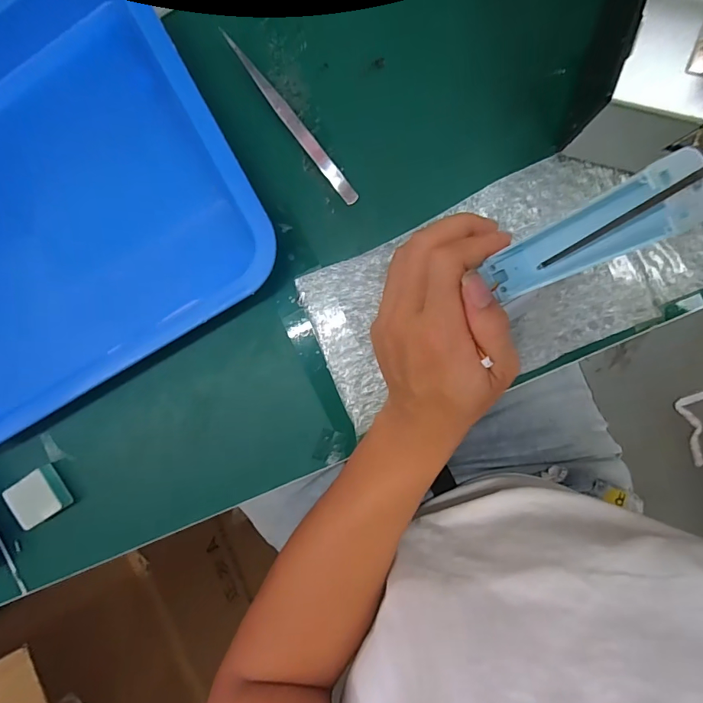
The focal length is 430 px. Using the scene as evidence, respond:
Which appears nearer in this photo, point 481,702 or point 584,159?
point 481,702

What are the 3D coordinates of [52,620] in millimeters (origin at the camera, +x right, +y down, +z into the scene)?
(-396, 355, 573)

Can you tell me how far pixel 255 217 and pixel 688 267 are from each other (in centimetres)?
28.5

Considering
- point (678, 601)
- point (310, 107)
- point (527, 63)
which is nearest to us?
point (678, 601)

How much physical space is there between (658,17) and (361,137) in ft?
0.56

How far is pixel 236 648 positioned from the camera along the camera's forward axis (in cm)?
28.7

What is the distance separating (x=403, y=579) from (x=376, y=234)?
0.789 feet

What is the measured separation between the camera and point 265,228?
0.28 m

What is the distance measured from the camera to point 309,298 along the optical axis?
31.5cm

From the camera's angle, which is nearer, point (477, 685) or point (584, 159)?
point (477, 685)

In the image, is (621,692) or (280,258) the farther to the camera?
(280,258)

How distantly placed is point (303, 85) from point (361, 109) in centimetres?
4.5

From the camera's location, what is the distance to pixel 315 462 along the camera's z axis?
326 mm

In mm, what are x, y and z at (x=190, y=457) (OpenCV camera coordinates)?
(-126, 83, 340)

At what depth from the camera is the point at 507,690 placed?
212 mm

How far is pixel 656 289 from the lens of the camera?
0.940 feet

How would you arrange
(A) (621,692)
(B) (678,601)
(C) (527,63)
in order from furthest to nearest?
(C) (527,63) > (B) (678,601) > (A) (621,692)

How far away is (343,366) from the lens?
1.038 ft

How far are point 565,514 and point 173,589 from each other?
0.69 meters

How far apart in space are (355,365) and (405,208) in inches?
4.54

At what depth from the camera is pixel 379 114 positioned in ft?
0.98

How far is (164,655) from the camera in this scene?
0.69 m

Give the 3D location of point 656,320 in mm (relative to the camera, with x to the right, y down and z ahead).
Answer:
(201, -20, 286)
